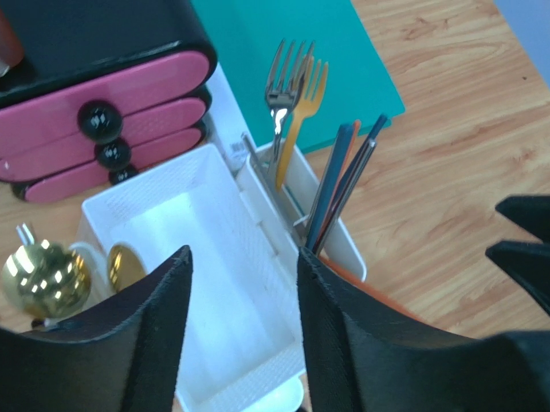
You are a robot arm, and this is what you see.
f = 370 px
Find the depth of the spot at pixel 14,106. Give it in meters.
About 0.215 meters from the camera.

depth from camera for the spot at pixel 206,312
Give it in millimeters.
About 375 millimeters from the camera.

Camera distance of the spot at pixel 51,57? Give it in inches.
Estimated at 8.7 inches.

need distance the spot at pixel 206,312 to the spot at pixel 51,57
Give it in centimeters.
Just about 26.3 centimeters.

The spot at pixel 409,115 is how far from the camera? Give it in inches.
The depth is 19.9 inches.

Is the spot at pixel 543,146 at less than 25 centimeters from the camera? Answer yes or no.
No

